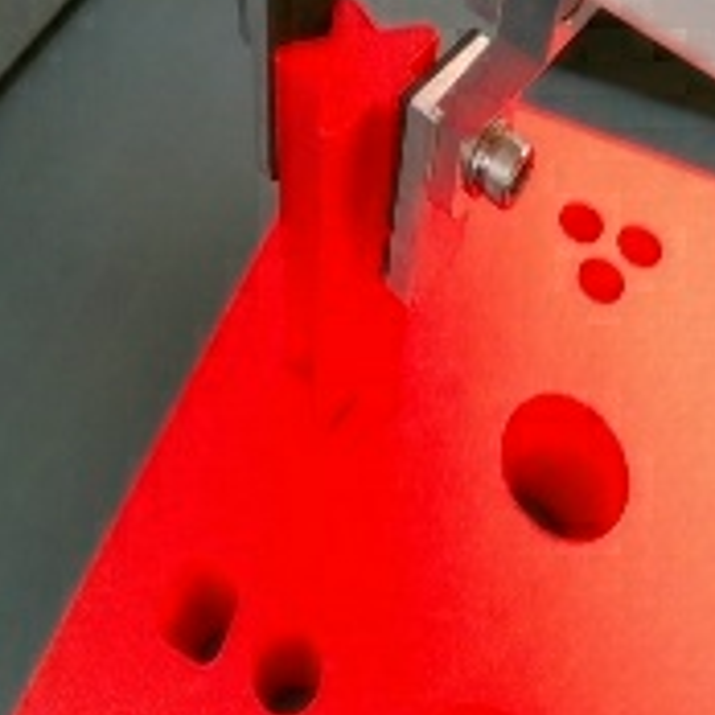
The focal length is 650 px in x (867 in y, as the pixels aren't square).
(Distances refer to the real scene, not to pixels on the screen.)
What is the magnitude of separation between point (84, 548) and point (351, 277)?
0.445 feet

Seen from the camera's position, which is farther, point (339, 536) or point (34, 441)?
point (34, 441)

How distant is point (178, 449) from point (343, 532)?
0.167 feet

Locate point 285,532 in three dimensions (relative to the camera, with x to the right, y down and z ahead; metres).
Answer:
(-0.020, 0.036, 0.175)

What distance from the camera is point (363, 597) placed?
0.168 meters

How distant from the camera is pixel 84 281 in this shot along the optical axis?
27.2cm

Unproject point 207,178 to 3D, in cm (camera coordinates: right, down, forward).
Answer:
(-7.2, -6.4, 30.2)

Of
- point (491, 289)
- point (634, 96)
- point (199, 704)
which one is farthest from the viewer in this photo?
point (634, 96)

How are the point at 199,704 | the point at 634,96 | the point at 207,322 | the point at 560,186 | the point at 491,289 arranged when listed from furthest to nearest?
1. the point at 634,96
2. the point at 207,322
3. the point at 560,186
4. the point at 491,289
5. the point at 199,704

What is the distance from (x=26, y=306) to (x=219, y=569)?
0.502ft

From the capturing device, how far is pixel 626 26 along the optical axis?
323 mm

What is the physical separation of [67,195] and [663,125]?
0.295m

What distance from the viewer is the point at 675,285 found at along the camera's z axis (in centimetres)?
21.9

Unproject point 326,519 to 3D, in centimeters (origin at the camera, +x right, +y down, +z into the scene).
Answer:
(-0.9, 3.3, 17.7)

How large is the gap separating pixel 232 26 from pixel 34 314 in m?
0.171

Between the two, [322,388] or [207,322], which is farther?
[207,322]

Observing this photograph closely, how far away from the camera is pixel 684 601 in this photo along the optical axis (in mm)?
172

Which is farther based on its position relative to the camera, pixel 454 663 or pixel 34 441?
pixel 34 441

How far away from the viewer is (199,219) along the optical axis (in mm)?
291

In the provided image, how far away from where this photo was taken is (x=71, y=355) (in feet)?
0.837

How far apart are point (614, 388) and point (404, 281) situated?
0.317 ft

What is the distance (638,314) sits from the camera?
0.698 feet

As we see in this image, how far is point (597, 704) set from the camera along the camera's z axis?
0.160 metres
